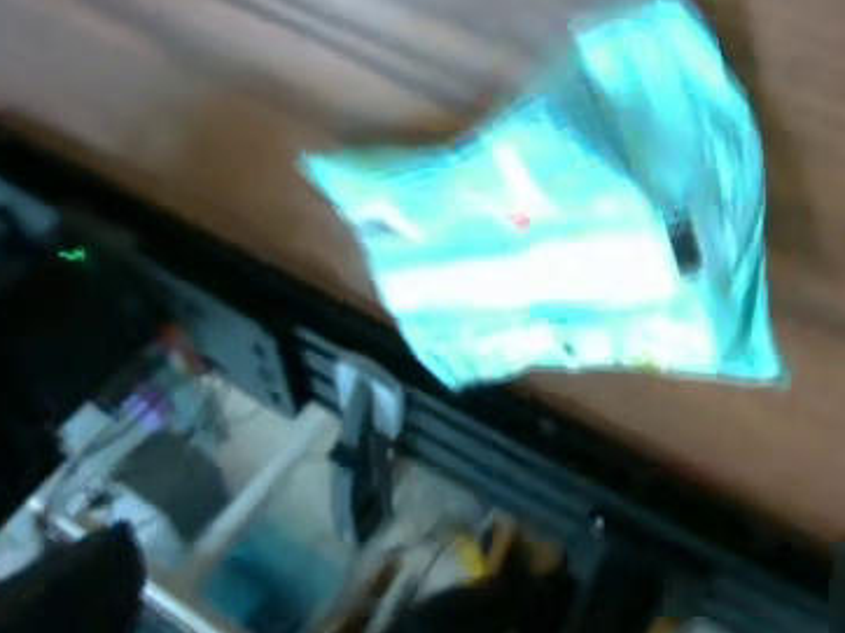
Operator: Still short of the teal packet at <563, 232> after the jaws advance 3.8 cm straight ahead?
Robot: Yes.
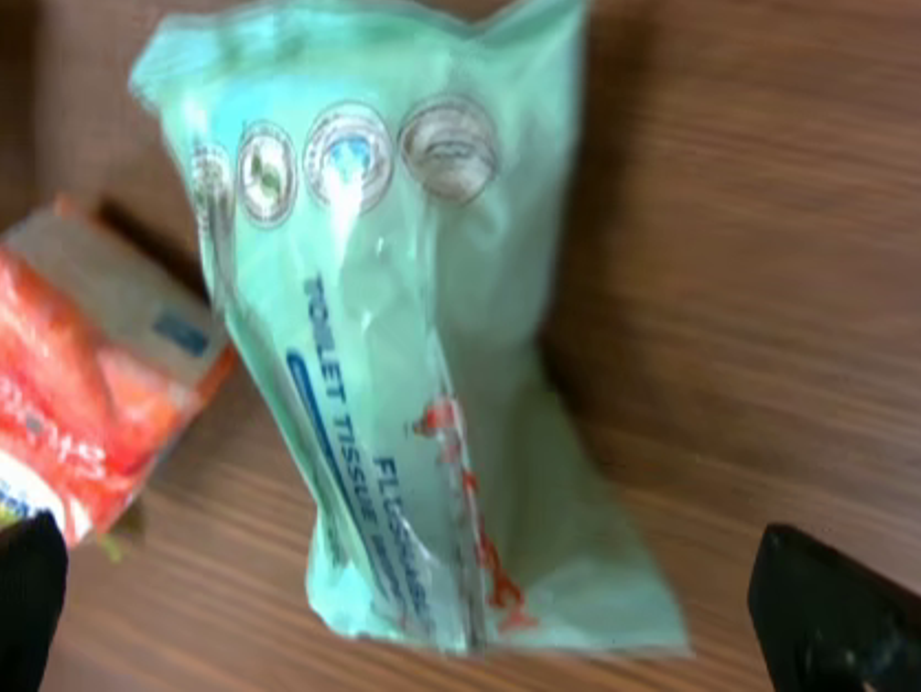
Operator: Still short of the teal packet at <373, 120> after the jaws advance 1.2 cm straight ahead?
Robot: Yes.
